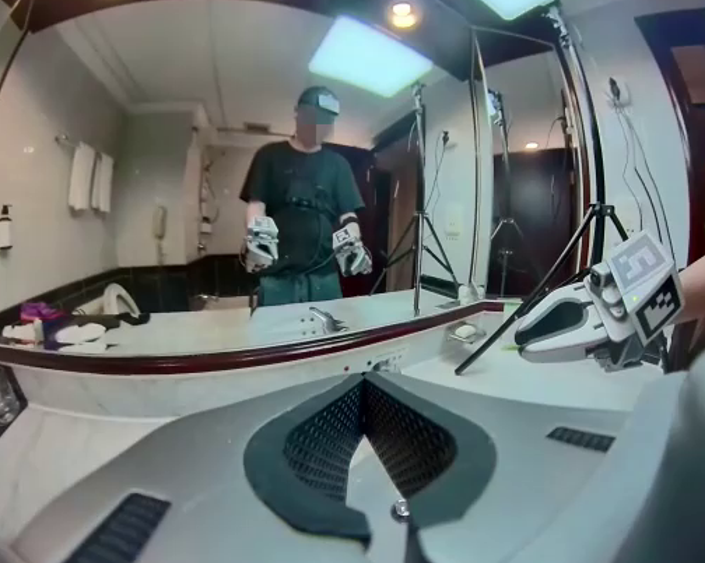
depth to the point at (210,182) = 171.0 cm
depth to the point at (368,317) = 83.9 cm
depth to the point at (291,196) = 82.6 cm
depth to the point at (288,231) = 86.7 cm
depth to the point at (491,109) = 67.0 cm
depth to the point at (237,126) = 155.6 cm
sensor-to-point at (438,331) distance = 51.8 cm
